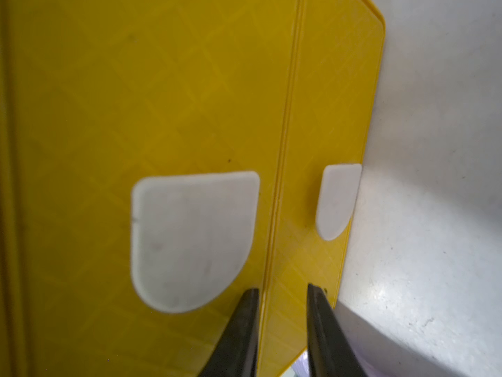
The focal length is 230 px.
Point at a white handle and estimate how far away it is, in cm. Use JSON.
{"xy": [337, 201], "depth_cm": 12.7}
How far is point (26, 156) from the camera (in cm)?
4.7
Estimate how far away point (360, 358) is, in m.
0.144
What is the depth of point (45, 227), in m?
0.053
